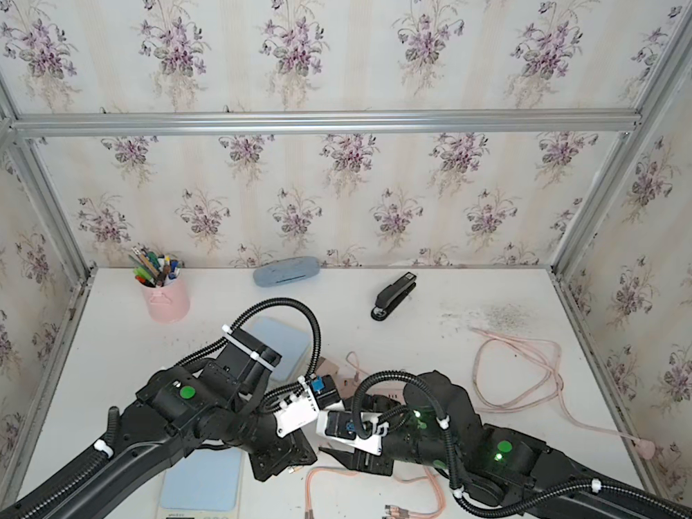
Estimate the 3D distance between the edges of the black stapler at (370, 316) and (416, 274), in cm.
14.9
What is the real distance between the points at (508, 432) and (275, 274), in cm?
71.0
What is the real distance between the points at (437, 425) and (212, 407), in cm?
23.8
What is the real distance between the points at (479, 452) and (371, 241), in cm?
71.7
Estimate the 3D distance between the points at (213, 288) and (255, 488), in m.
0.498
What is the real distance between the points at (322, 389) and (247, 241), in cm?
66.0
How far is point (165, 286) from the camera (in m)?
1.034
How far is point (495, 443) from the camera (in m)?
0.570
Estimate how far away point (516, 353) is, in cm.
106.1
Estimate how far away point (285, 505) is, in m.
0.861
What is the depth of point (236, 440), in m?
0.599
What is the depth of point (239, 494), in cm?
85.6
